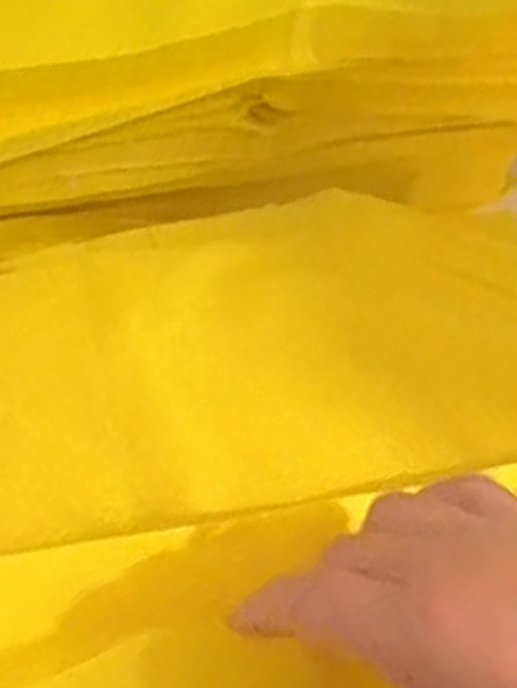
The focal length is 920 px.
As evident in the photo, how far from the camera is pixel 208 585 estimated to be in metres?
0.291

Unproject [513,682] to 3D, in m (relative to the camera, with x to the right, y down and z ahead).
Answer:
(0.061, 0.081, 0.220)

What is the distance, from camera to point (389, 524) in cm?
26.8

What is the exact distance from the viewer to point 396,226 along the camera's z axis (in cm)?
48.1

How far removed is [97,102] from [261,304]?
0.417ft

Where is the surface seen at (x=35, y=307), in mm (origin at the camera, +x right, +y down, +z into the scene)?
(-100, -16, 413)

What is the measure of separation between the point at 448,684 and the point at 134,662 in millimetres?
99

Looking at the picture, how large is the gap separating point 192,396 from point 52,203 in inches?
6.42

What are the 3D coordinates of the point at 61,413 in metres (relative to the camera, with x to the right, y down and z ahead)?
(-0.082, 0.029, 0.381)

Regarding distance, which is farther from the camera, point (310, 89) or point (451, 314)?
point (310, 89)

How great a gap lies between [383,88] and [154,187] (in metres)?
0.134

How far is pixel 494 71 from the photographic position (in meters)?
0.517

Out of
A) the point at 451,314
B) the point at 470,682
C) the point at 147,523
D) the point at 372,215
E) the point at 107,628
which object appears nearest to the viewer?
the point at 470,682

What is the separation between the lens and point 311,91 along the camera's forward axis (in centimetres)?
49.9

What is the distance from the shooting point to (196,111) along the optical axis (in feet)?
1.599

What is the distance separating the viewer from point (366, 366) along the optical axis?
0.413 meters

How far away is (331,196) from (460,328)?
10.6cm

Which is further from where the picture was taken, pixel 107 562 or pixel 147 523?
pixel 147 523

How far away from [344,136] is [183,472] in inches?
9.60

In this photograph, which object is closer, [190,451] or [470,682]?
[470,682]

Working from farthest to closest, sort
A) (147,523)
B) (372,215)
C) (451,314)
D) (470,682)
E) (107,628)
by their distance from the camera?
(372,215), (451,314), (147,523), (107,628), (470,682)

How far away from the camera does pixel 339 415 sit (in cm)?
39.4

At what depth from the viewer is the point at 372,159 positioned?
547mm
